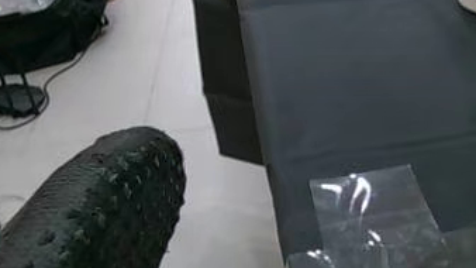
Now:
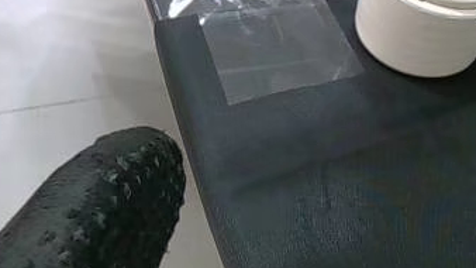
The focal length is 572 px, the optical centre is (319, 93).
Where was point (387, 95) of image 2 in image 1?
out of view
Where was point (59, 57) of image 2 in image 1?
[220, 253]
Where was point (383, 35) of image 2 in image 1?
out of view
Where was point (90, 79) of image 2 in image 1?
out of view
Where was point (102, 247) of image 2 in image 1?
on the gripper
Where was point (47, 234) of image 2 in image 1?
on the gripper
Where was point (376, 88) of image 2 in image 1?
out of view
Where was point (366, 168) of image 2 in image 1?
out of view
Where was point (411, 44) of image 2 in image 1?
out of view
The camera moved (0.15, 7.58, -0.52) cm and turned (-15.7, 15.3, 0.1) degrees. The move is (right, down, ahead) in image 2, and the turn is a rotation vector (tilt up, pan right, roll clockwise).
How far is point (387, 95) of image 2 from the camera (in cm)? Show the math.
Match in image 1: out of view, so can't triangulate
Depth ≈ 23.3 cm
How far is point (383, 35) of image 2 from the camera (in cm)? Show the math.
Match in image 1: out of view, so can't triangulate
Depth ≈ 23.0 cm
